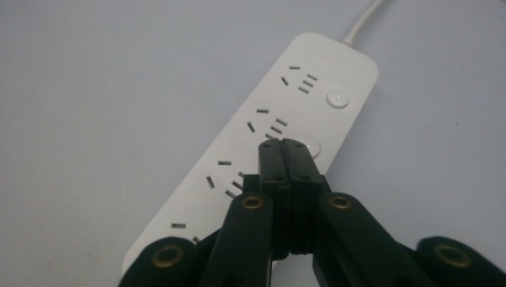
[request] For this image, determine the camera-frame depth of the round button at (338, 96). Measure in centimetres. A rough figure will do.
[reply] 17 cm.
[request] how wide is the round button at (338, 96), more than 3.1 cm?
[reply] Nope.
